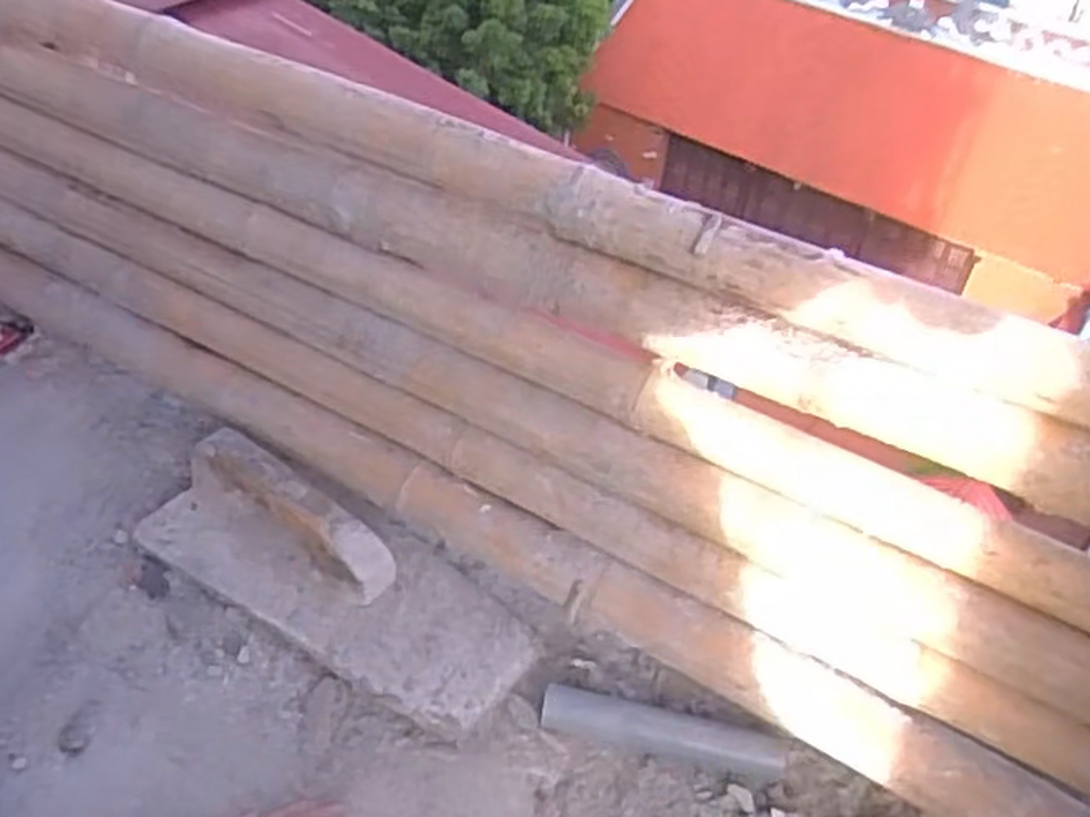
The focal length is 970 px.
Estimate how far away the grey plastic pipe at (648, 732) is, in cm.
59.5
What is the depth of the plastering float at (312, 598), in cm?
64.8
